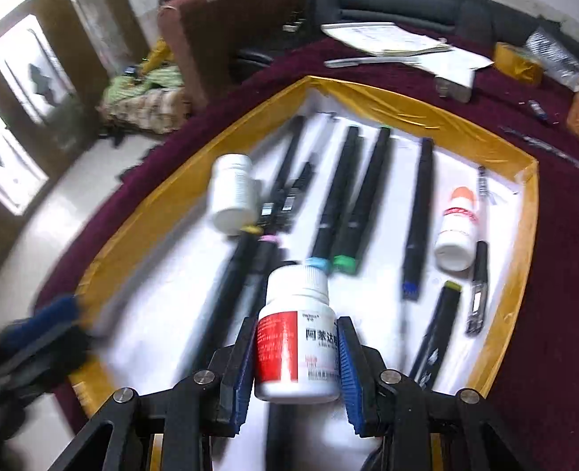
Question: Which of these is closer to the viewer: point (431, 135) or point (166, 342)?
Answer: point (166, 342)

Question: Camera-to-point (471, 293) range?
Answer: roughly 139 millimetres

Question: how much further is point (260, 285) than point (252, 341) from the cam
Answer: roughly 63 millimetres

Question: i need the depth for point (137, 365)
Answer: roughly 148 millimetres

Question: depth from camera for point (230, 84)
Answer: roughly 1222 millimetres

